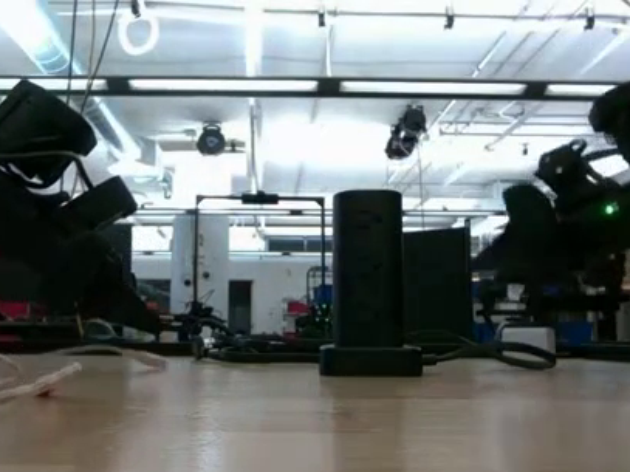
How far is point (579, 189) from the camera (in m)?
0.463
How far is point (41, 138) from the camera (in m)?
0.416
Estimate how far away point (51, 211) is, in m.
0.419
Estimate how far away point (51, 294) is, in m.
0.355
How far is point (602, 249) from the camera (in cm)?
45.4
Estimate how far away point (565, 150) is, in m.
0.467
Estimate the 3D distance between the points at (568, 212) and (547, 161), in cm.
5.2
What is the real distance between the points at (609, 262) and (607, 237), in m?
0.089
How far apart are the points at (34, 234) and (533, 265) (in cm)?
43.9
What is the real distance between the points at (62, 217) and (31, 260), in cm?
4.4
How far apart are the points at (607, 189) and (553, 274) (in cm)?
10.5
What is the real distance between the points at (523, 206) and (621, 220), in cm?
8.6
